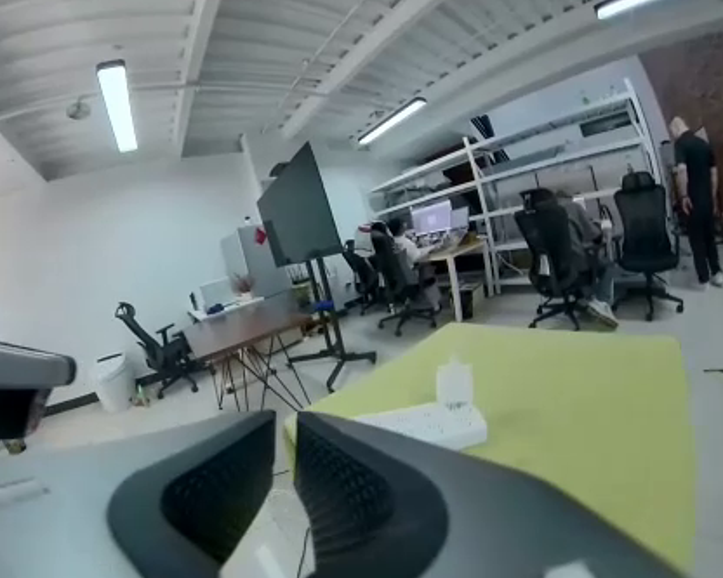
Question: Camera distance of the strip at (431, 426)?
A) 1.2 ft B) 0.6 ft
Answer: A) 1.2 ft

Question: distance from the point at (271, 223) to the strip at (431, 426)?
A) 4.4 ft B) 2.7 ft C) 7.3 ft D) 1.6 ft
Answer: C) 7.3 ft

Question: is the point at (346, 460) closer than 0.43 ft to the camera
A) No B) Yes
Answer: B) Yes

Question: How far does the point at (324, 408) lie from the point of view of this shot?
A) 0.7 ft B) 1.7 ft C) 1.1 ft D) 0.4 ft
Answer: B) 1.7 ft

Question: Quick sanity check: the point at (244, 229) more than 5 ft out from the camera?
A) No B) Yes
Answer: B) Yes

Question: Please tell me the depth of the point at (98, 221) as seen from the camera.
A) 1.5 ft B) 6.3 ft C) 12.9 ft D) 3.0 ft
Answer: B) 6.3 ft

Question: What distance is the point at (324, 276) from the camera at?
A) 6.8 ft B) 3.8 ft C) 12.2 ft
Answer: A) 6.8 ft

